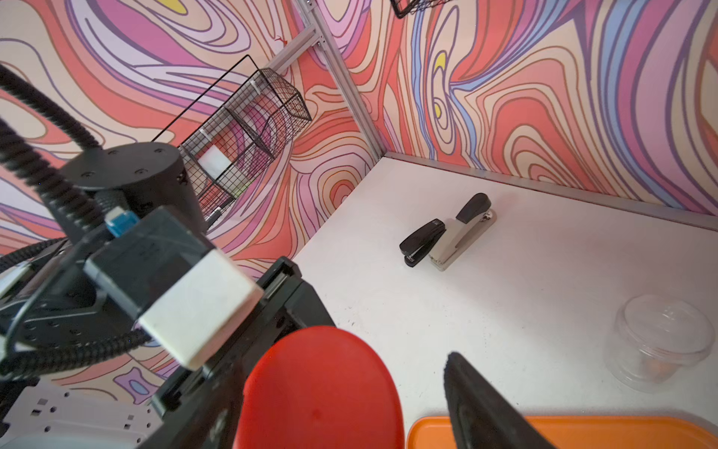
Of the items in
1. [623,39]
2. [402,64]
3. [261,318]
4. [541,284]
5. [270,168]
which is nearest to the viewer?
[261,318]

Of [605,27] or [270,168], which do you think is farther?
[270,168]

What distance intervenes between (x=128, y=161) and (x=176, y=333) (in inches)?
4.94

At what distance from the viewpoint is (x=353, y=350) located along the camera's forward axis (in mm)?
105

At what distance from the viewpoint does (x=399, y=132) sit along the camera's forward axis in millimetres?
740

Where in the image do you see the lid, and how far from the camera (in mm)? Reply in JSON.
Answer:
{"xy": [322, 388], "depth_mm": 96}

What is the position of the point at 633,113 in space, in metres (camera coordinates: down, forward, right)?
(-0.140, 0.344, 0.393)

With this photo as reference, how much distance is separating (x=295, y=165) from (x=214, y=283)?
0.680m

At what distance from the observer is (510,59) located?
0.405 metres

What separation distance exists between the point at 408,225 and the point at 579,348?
1.135ft

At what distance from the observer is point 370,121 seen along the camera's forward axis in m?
0.796

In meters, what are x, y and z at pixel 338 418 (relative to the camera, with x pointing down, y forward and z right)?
(0.066, 0.092, -0.003)

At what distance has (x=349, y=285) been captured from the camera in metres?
0.582

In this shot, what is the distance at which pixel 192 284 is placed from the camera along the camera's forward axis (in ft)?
0.287

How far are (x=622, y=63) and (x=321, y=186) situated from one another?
25.77 inches

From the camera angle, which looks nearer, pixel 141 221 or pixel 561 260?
pixel 141 221

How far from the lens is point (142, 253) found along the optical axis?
0.087 m

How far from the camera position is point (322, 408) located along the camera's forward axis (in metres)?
0.092
